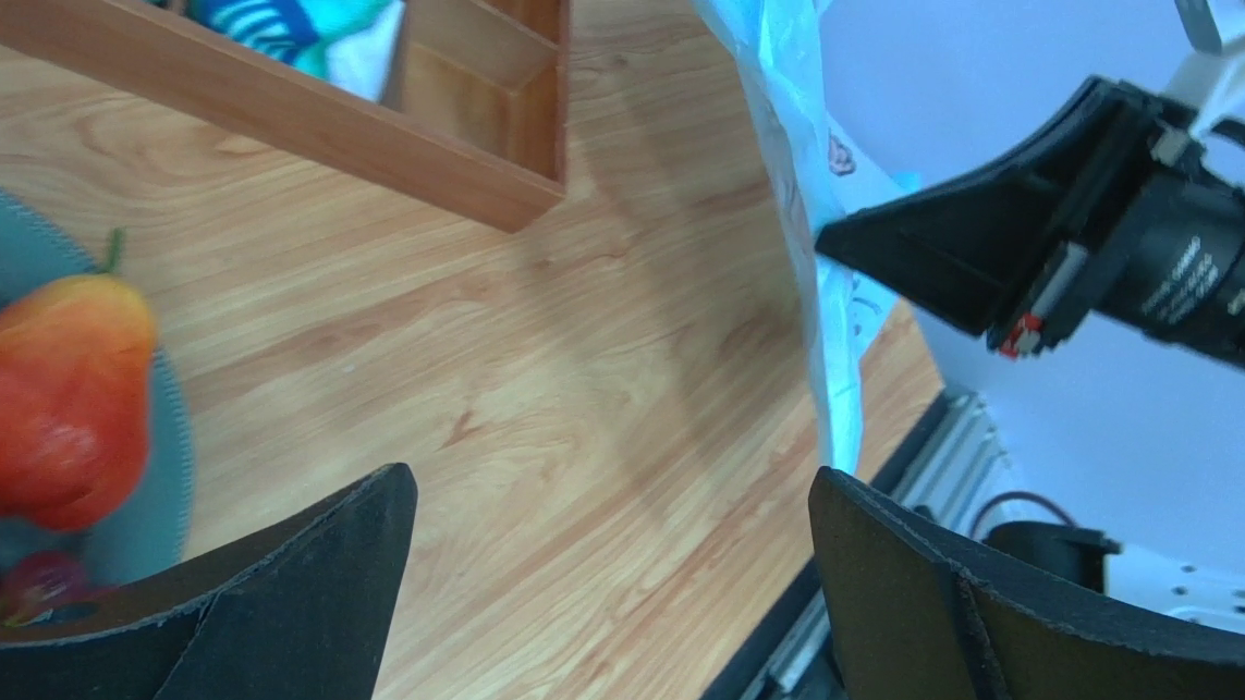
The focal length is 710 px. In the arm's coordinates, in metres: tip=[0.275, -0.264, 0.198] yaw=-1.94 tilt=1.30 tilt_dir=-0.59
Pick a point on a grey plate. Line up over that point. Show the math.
Grey plate: pixel (16, 254)
Where the gripper would land: (320, 563)
Offset right in the picture ~ -0.118 m
Offset up in the picture ~ 0.086 m
Picture right, in the arm's axes = (cos(yaw), sin(yaw)) = (cos(-1.94), sin(-1.94)) = (-0.361, -0.933)
Picture up, in the arm's axes = (-sin(yaw), cos(yaw)) = (0.933, -0.361)
Move = offset right * picture right + offset up * picture up = -0.118 * (-0.361, -0.933) + 0.086 * (0.933, -0.361) = (0.123, 0.079) m
New position = tip + move = (0.275, -0.264) + (0.123, 0.079) = (0.398, -0.185) m
Length of the move = sqrt(0.123**2 + 0.079**2) = 0.146 m
Lined up before moving (within 0.02 m)? 0.146 >= 0.02, so no
